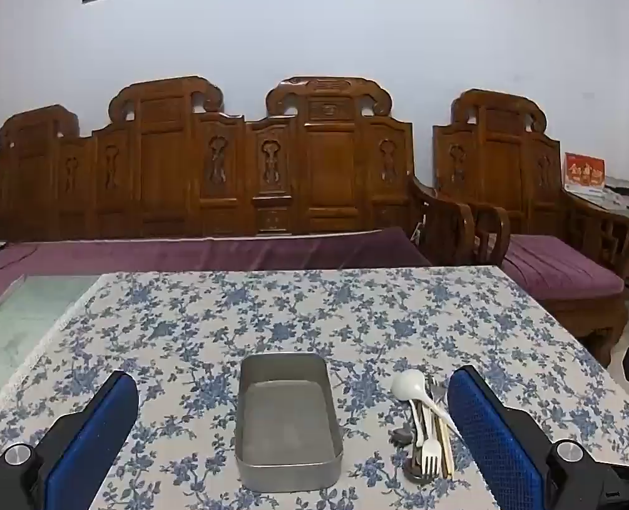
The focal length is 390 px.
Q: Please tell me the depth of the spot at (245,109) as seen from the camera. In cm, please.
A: I'd say 152.0 cm.
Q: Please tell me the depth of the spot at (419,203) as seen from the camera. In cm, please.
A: I'd say 147.6 cm.
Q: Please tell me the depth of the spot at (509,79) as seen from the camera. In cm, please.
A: I'd say 151.4 cm.
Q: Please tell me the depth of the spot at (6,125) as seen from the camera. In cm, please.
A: I'd say 139.6 cm.
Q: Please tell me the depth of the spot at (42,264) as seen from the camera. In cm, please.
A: I'd say 123.1 cm.
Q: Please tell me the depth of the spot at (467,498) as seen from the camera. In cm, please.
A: I'd say 36.0 cm.
